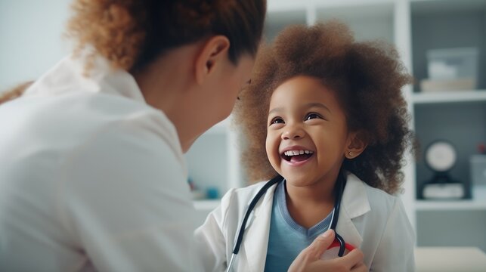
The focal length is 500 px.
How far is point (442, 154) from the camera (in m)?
2.19
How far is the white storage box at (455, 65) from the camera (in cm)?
211.1
